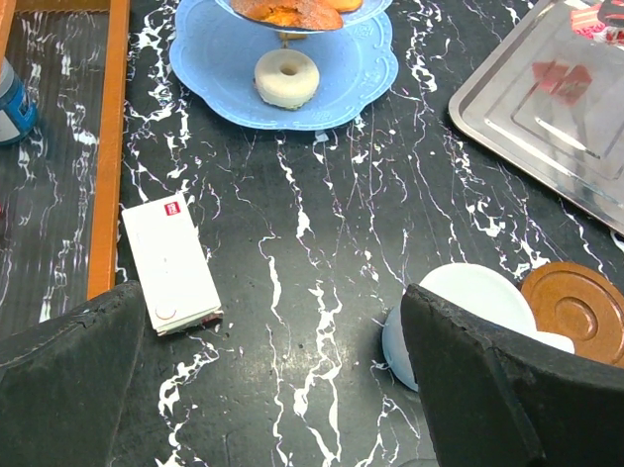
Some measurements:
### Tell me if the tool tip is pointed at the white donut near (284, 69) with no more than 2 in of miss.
Nope

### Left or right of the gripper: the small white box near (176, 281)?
Left

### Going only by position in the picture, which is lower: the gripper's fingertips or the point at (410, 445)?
The point at (410, 445)

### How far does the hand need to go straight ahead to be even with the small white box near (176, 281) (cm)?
Approx. 11.4 cm

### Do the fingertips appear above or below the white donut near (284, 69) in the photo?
Below

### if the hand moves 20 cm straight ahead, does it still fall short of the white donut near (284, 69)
Yep

